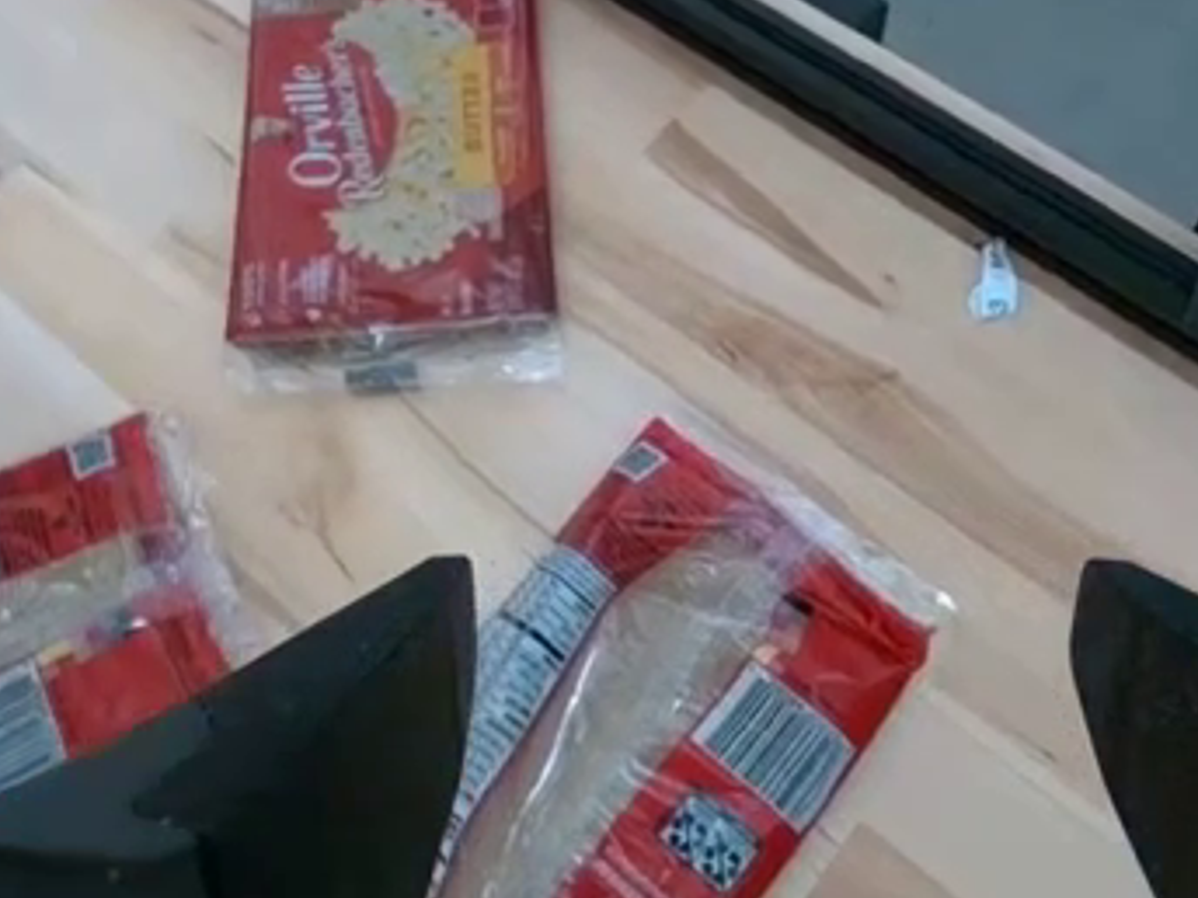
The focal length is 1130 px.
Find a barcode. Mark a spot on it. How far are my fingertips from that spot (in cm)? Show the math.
Where the fingertips would meet: at (781, 614), depth ≈ 10.9 cm
Barcode: at (767, 736), depth ≈ 30.5 cm
Ahead = object depth − fingertip depth = 30.5 − 10.9 = 19.6 cm
Right of the fingertips ≈ 1.5 cm
Down from the fingertips ≈ 6.6 cm
Straight-line distance = √(ahead² + right² + down²) = √(19.6² + 1.5² + 6.6²) = 20.7 cm
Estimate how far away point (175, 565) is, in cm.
33.9
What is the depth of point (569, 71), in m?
0.42
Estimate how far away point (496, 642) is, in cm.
32.0
